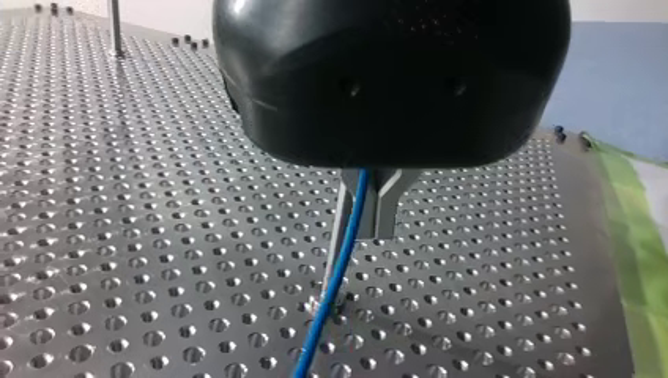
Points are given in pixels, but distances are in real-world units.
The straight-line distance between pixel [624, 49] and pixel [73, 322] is 37.5 inches.
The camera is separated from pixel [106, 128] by 15.4 inches.
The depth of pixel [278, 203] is 12.9 inches.
